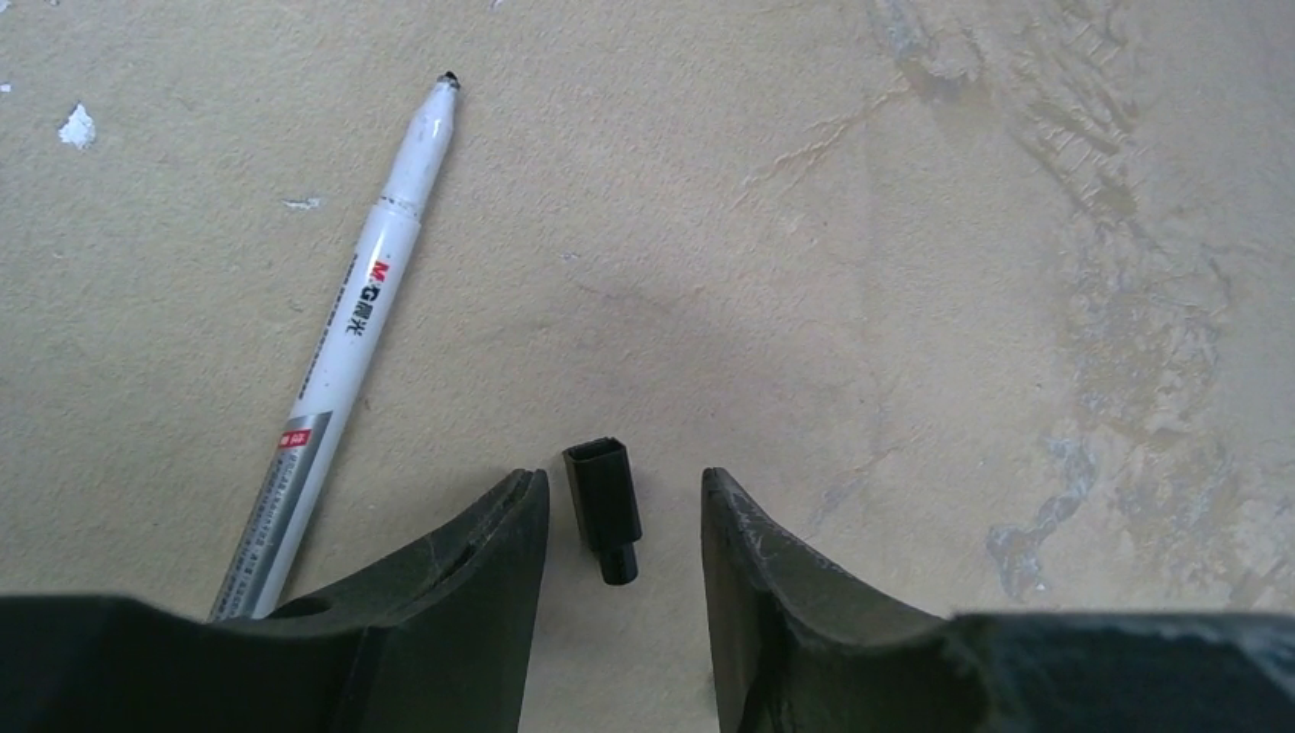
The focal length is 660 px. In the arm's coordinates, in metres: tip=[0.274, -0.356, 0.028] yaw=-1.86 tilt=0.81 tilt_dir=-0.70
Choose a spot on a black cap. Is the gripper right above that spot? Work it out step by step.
Black cap: at (600, 480)
Going straight down, the gripper lands at: (616, 473)
Error right in the picture: about -0.004 m
Error up in the picture: about -0.002 m
Picture right, in the arm's axes = (cos(yaw), sin(yaw)) = (cos(-1.86), sin(-1.86)) = (-0.285, -0.958)
Picture up, in the arm's axes = (-sin(yaw), cos(yaw)) = (0.958, -0.285)
Move = error right * picture right + error up * picture up = -0.004 * (-0.285, -0.958) + (-0.002) * (0.958, -0.285) = (-0.001, 0.004) m
Goal = tip + move = (0.274, -0.356) + (-0.001, 0.004) = (0.273, -0.352) m
Distance to move = sqrt((-0.001)^2 + 0.004^2) = 0.004 m
Lined up (within 0.02 m)? 0.004 < 0.02, so yes
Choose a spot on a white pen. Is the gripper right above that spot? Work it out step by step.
White pen: at (362, 306)
Going straight down, the gripper lands at: (616, 473)
Error right in the picture: about -0.052 m
Error up in the picture: about 0.039 m
Picture right, in the arm's axes = (cos(yaw), sin(yaw)) = (cos(-1.86), sin(-1.86)) = (-0.285, -0.958)
Picture up, in the arm's axes = (-sin(yaw), cos(yaw)) = (0.958, -0.285)
Move = error right * picture right + error up * picture up = -0.052 * (-0.285, -0.958) + 0.039 * (0.958, -0.285) = (0.052, 0.039) m
Goal = tip + move = (0.274, -0.356) + (0.052, 0.039) = (0.326, -0.317) m
Distance to move = sqrt(0.052^2 + 0.039^2) = 0.065 m
Lined up (within 0.02 m)? 0.065 >= 0.02, so no
